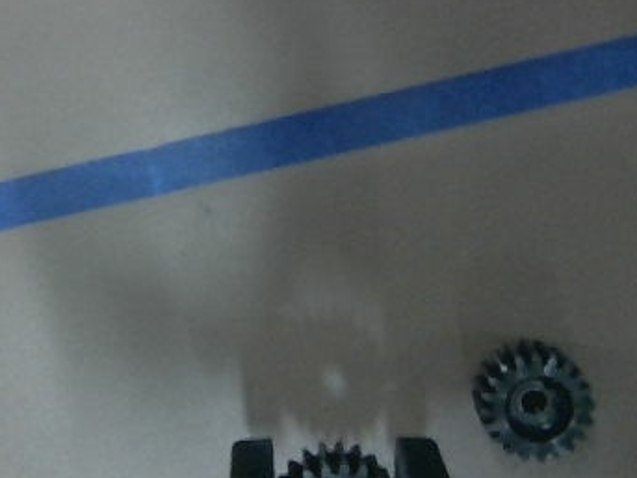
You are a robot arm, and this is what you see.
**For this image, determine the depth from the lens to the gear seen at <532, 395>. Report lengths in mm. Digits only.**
172

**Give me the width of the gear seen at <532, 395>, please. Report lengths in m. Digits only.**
0.024

